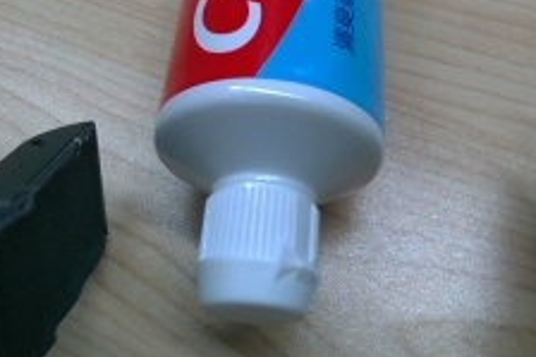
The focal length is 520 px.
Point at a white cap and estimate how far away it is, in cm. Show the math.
Position in the image: (259, 221)
Endpoints: (258, 180), (258, 322)
Span in the image = 322 − 180 = 142 px
Real span ≈ 2.0 cm
Depth = focal length × real span / span in the image = 520 × 2.0 / 142 = 7.3 cm
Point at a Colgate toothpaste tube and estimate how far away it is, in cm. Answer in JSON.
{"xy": [271, 111], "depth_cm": 7.3}
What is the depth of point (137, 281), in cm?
9.7
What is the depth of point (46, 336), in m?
0.070
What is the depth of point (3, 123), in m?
0.113
